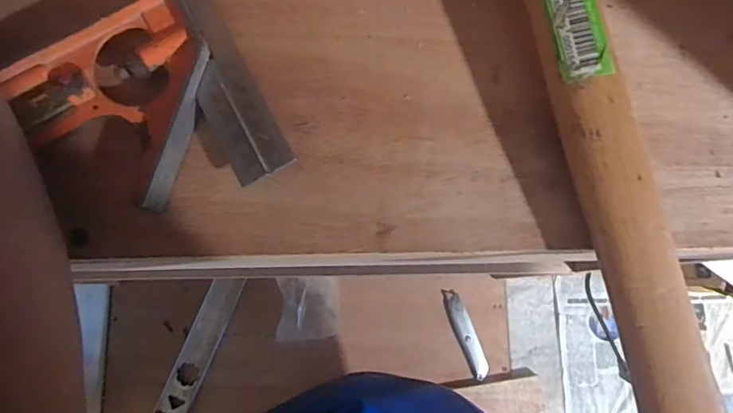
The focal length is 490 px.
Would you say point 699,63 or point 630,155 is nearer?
point 630,155

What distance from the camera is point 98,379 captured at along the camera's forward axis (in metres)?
0.87

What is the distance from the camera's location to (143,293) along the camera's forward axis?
89.8cm

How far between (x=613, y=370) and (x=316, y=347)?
52.4cm

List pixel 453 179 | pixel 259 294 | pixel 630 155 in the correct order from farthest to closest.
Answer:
pixel 259 294 > pixel 453 179 > pixel 630 155

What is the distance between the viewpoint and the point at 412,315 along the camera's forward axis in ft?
2.82

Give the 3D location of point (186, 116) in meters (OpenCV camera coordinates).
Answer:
(-0.074, -0.037, 0.200)

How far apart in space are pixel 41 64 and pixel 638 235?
0.25 metres

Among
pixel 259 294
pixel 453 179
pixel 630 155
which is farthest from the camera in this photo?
pixel 259 294

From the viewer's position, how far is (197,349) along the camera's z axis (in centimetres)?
87.2

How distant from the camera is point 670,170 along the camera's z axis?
198 millimetres

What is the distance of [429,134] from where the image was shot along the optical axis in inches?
8.05

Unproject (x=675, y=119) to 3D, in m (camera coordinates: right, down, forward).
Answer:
(0.128, -0.036, 0.203)

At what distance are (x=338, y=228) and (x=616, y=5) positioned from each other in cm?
15.4

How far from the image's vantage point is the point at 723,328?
854mm

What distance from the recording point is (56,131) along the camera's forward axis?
20.3 cm

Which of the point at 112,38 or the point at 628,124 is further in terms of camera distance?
the point at 112,38

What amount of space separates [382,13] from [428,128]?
5.7 cm

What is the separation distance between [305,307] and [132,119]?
2.301 ft

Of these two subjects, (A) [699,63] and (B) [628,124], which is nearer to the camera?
(B) [628,124]

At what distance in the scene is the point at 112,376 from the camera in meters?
0.87

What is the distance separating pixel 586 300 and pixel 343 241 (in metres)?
0.80

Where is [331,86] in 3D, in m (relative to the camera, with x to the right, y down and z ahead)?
(-0.015, -0.051, 0.209)
